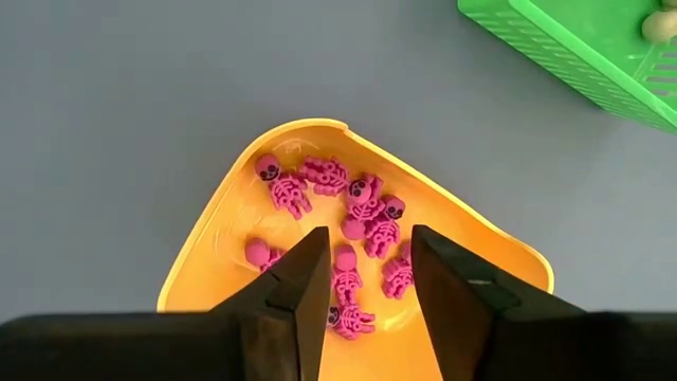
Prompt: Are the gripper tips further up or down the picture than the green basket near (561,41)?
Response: Down

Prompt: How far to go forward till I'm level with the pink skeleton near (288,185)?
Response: Around 55 millimeters

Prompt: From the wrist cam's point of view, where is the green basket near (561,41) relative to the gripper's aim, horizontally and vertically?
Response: Right: 69 millimeters, up: 63 millimeters

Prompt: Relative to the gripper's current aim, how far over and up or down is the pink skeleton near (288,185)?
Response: Left: 33 millimeters, up: 2 millimeters

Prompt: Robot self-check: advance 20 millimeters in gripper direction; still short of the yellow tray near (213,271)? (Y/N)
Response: Y

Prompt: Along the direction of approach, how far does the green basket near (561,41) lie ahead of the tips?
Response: Around 36 millimeters

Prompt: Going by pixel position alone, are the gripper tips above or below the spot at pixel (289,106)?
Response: Below

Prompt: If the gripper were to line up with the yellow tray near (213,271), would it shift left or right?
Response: Left

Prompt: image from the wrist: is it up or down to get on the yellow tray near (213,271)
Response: Down

